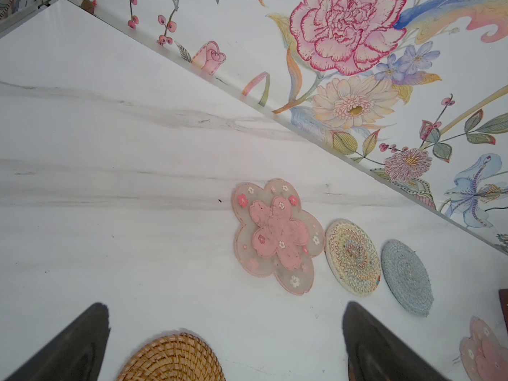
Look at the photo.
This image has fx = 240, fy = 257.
[INFO] the pink flower coaster at (278,241) offset left or right of the jaws: right 2.9 in
[INFO] gripper-frame up/down to the tan rattan coaster at (173,371): down 6.2 in
[INFO] the tan rattan coaster at (173,371) L/R of the jaws: left
